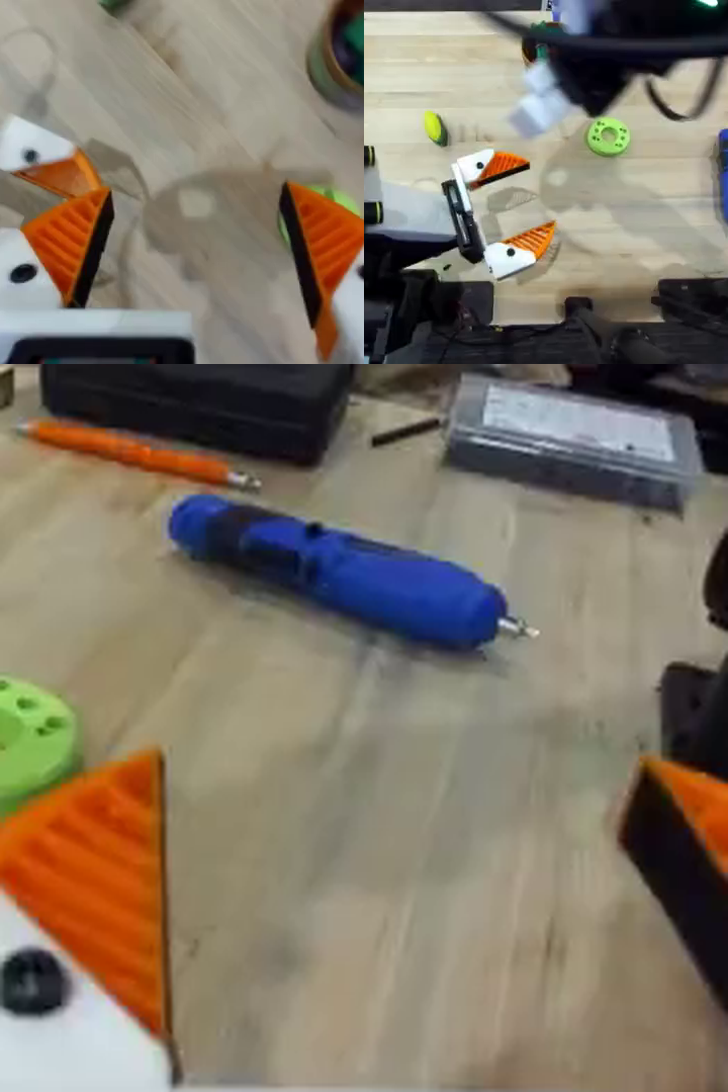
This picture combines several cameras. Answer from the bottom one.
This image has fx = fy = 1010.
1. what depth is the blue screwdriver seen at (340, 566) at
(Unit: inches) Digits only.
22.7
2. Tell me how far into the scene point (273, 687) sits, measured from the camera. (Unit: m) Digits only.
0.520
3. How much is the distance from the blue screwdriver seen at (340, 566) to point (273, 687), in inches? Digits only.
3.8
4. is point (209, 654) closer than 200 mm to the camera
No.
